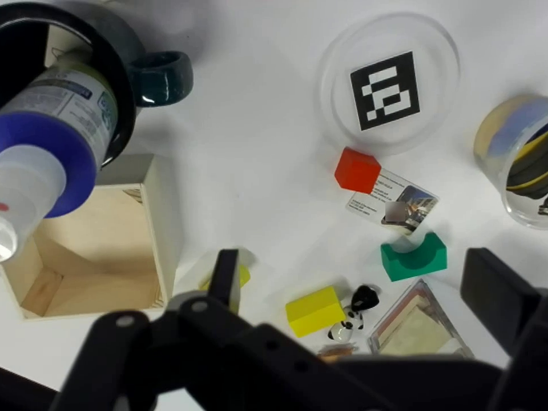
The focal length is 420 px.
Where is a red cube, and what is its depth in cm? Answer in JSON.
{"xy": [357, 172], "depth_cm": 37.3}
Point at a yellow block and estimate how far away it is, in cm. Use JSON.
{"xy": [314, 311], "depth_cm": 46.0}
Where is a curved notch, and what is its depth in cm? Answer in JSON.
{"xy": [397, 268], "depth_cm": 43.3}
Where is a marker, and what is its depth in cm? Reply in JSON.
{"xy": [386, 91], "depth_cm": 37.0}
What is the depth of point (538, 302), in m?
0.118
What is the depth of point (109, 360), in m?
0.092
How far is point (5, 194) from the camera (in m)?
0.154
